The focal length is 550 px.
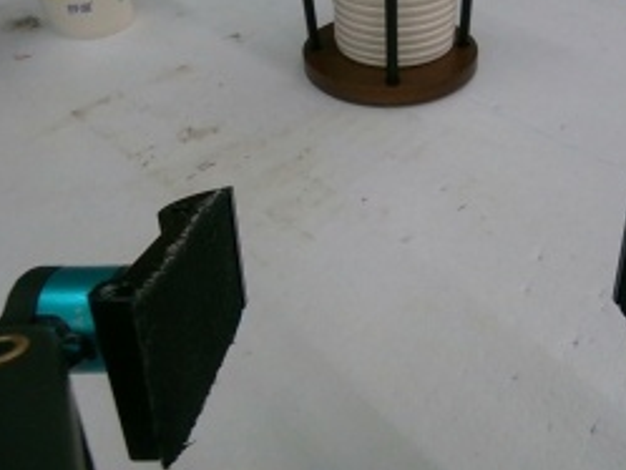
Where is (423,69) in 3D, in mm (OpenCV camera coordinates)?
(64, -95, 309)

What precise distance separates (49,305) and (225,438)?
0.106m

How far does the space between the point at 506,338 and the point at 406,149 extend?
120 mm

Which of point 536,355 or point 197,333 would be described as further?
point 536,355

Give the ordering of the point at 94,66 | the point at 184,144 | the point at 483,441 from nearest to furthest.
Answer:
the point at 483,441
the point at 184,144
the point at 94,66

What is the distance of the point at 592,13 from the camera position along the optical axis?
1.225ft

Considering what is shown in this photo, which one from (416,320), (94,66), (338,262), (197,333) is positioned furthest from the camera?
(94,66)

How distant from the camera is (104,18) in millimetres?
395

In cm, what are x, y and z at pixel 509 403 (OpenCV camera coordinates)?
(6.5, 5.5, 17.1)

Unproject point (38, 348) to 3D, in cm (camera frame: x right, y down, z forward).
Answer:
(-3.4, 1.4, 7.3)

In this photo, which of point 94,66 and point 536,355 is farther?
point 94,66

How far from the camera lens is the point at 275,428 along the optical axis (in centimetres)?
17.6

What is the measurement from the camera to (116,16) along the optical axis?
0.400 m

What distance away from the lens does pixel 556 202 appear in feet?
0.778

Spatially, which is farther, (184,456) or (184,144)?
(184,144)

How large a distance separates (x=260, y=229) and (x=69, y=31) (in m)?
0.251

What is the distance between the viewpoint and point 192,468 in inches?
6.72

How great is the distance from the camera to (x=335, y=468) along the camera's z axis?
0.164m

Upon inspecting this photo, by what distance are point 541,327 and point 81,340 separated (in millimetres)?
159

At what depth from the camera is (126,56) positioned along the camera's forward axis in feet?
1.237

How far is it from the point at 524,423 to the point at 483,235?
8.7 centimetres

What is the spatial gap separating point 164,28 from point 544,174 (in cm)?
28.5

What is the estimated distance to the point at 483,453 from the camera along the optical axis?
16.1cm
